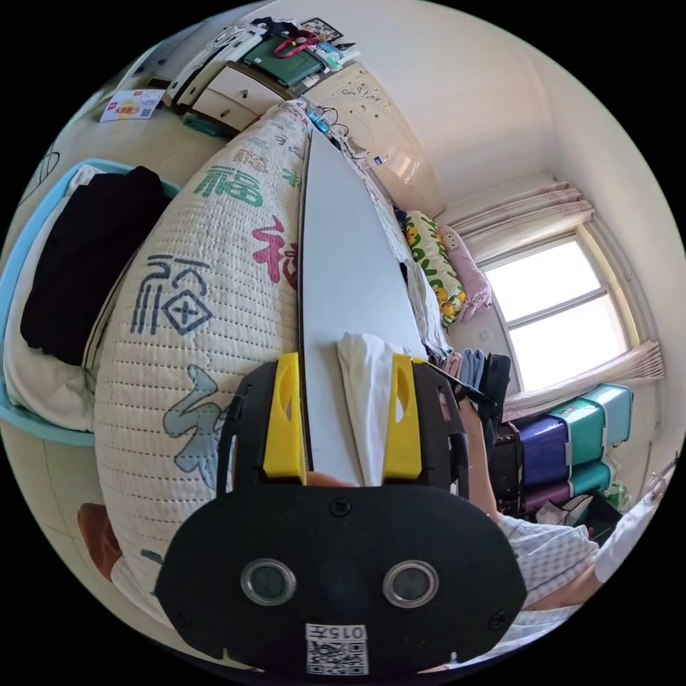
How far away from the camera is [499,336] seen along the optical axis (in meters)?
1.509

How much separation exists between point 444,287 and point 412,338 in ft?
3.268

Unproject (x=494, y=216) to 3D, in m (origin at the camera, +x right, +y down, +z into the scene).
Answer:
(1.568, -1.397, 1.483)

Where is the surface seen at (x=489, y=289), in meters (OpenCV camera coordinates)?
(1.154, -0.478, 1.329)

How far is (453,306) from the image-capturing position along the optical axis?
4.644 ft

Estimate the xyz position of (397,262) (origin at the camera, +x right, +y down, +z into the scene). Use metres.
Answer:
(0.202, -0.341, 0.733)

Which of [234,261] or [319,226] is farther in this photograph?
[319,226]

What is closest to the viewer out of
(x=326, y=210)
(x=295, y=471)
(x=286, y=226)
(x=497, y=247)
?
(x=295, y=471)

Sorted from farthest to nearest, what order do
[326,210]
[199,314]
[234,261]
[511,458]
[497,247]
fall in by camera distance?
[497,247] → [511,458] → [326,210] → [234,261] → [199,314]

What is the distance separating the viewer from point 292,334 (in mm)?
189

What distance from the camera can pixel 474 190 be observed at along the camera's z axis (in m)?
1.643

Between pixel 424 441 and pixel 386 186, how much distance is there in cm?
238.4

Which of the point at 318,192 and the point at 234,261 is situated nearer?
the point at 234,261

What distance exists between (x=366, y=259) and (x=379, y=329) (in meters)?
0.177

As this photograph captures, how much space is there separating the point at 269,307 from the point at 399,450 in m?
0.159

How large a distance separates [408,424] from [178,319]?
153mm

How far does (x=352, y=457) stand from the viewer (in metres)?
0.173

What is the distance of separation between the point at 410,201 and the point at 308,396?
2516 millimetres

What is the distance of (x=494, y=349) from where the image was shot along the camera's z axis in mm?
1521

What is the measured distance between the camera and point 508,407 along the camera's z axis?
121.7cm

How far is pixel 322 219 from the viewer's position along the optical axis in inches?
11.98

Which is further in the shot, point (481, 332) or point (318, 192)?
point (481, 332)

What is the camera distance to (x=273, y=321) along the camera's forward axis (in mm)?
174
